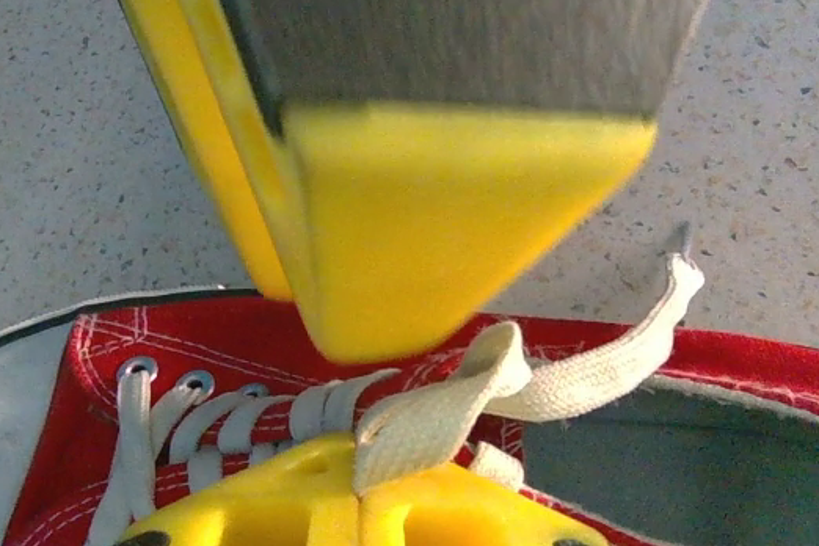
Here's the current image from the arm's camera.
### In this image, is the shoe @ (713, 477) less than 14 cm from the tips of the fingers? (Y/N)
Y

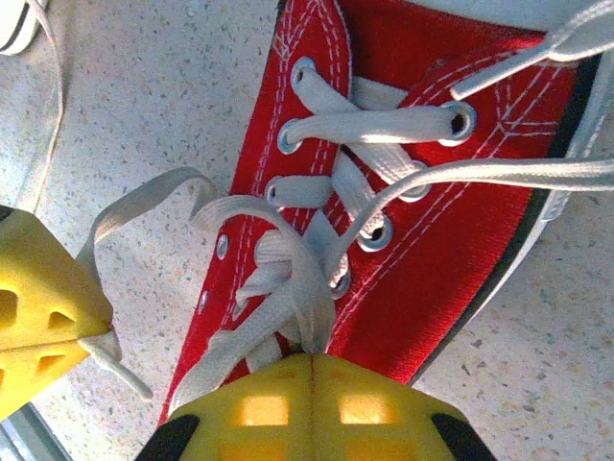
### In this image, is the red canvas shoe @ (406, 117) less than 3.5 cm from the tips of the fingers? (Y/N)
N

